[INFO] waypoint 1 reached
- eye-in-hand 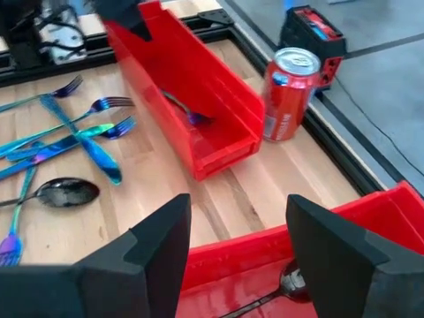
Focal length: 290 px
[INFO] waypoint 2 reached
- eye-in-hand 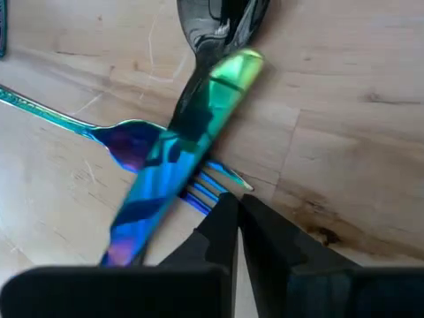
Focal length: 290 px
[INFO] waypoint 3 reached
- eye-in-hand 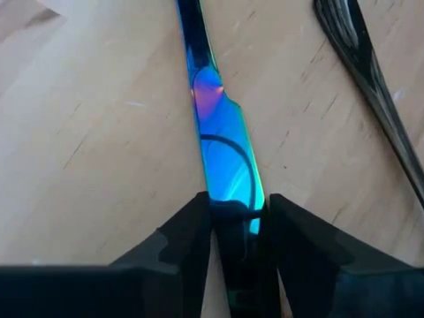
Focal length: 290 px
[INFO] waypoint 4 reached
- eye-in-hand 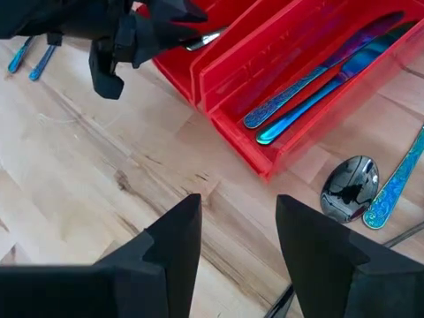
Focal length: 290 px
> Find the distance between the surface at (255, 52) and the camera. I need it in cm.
26.8 cm
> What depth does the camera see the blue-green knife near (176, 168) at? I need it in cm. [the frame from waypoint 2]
11.2 cm
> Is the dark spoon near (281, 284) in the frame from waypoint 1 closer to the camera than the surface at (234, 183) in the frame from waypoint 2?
nope
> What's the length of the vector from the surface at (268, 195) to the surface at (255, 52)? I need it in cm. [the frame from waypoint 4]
14.5 cm
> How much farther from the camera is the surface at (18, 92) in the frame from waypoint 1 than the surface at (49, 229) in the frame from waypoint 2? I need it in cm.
30.3 cm
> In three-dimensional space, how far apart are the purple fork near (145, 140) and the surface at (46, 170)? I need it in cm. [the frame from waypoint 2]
8.3 cm
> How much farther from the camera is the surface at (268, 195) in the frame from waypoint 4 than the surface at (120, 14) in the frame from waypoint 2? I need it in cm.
15.9 cm
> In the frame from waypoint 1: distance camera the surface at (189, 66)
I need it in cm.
46.3 cm
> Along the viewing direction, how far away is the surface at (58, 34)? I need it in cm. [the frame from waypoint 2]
17.2 cm
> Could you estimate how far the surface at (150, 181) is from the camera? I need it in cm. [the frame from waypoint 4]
34.3 cm
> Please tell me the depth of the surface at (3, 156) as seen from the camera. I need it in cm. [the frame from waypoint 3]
9.7 cm
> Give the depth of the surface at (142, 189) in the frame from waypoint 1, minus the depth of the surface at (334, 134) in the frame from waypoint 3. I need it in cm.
27.9 cm
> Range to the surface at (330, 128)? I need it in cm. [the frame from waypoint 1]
42.7 cm
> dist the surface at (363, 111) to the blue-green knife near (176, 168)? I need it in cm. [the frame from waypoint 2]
6.9 cm
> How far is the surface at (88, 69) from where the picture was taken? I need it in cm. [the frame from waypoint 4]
42.5 cm
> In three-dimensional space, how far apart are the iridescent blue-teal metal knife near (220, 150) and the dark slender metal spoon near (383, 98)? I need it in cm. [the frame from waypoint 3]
5.8 cm
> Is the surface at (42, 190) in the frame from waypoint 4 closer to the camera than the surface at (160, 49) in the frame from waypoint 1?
yep
